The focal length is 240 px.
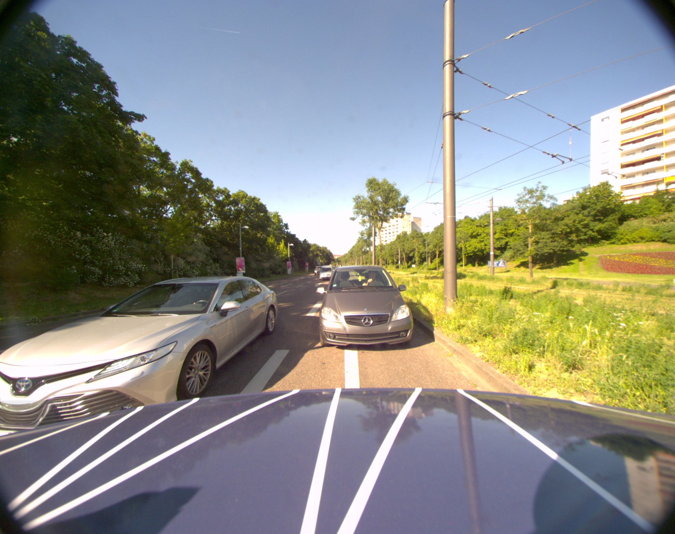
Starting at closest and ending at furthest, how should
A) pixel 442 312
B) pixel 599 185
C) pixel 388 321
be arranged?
pixel 388 321 → pixel 442 312 → pixel 599 185

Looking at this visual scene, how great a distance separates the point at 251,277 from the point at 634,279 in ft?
139

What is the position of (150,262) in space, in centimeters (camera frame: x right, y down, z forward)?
(-1496, -57, 1886)

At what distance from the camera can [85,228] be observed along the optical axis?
15197 mm

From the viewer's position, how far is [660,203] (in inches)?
1442

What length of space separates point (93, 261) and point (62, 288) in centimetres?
235

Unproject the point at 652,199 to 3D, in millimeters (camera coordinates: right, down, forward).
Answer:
(47514, -10605, 35936)

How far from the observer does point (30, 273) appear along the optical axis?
11.8 meters

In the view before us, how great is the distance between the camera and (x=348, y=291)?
6.16 meters

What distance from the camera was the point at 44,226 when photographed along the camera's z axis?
12396mm

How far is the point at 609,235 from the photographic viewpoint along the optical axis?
116 ft

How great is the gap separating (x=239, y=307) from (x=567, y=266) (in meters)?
44.6

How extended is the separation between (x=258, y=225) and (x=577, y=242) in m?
49.3

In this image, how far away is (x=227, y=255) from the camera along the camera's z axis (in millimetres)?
29231

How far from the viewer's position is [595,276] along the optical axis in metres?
27.6

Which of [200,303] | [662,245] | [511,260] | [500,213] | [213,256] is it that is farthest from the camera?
[500,213]

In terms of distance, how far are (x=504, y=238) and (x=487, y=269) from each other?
6749mm

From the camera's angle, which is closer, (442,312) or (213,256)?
(442,312)

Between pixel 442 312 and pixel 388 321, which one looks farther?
pixel 442 312

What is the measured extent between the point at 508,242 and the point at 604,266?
18686 millimetres

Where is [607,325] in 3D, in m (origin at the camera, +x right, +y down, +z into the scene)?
(5.30, 1.10, 4.68)

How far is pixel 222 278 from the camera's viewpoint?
2708cm

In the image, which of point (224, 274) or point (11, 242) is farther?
point (224, 274)
